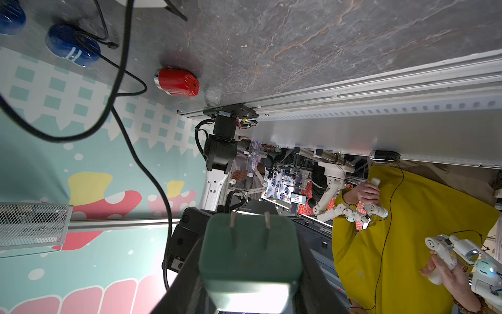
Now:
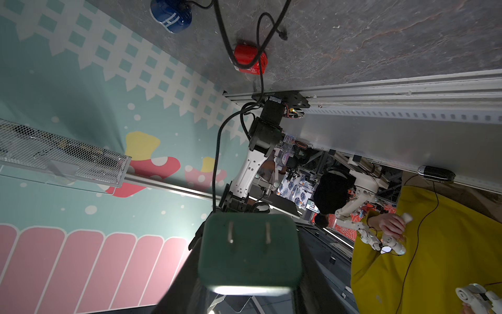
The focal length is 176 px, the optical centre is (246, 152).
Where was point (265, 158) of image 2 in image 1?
[226, 174]
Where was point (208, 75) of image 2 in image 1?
[154, 97]
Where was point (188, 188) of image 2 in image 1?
[155, 218]
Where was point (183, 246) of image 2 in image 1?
[160, 283]
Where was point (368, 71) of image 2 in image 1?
[292, 82]
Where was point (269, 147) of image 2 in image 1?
[227, 162]
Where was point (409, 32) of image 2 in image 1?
[309, 45]
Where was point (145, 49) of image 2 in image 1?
[75, 80]
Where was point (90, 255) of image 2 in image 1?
out of view
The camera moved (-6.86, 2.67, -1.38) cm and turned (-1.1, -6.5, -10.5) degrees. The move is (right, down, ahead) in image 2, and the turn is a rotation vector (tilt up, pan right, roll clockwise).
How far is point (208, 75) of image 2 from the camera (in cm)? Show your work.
Match in image 1: (154, 97)
Lens distortion: small, but non-square pixels can throw off triangulation
Depth by eye ~ 59.6 cm
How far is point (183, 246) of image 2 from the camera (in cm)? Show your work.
Match in image 1: (160, 283)
Lens distortion: small, but non-square pixels can throw off triangulation
Depth by eye ~ 82.3 cm
